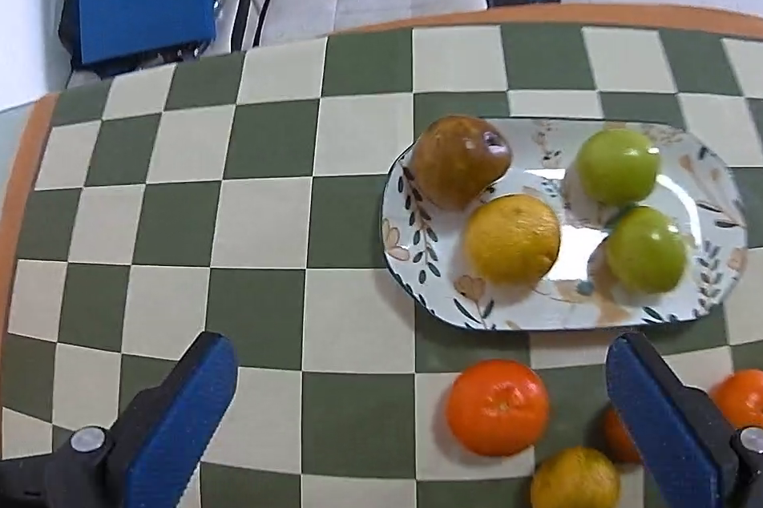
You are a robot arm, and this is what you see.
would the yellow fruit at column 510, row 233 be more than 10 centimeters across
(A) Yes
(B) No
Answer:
(B)
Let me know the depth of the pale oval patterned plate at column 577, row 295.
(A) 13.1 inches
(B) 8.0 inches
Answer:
(A)
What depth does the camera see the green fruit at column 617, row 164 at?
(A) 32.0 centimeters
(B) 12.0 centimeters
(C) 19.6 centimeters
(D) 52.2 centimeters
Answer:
(A)
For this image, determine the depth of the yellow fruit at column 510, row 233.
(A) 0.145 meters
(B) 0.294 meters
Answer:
(B)
